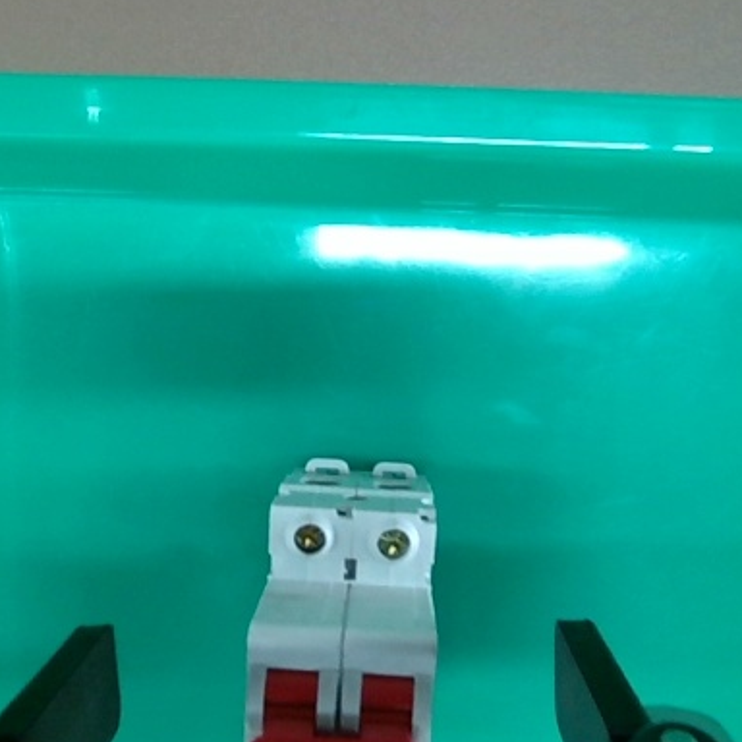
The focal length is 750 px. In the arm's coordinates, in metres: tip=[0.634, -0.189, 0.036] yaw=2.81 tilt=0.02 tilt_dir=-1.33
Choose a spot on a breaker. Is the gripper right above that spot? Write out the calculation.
Breaker: pixel (344, 623)
Where the gripper would land: (335, 636)
Gap right in the picture ≈ 0.004 m
Gap up in the picture ≈ 0.011 m
Picture right, in the arm's axes = (cos(yaw), sin(yaw)) = (cos(2.81), sin(2.81)) = (-0.946, 0.326)
Picture up, in the arm's axes = (-sin(yaw), cos(yaw)) = (-0.326, -0.946)
Move = gap right × picture right + gap up × picture up = 0.004 × (-0.946, 0.326) + 0.011 × (-0.326, -0.946) = (-0.007, -0.009) m
New position = tip + move = (0.634, -0.189) + (-0.007, -0.009) = (0.627, -0.198) m
Distance to move = √((-0.007)² + (-0.009)²) = 0.011 m
Lined up (within 0.02 m)? 0.011 < 0.02, so yes
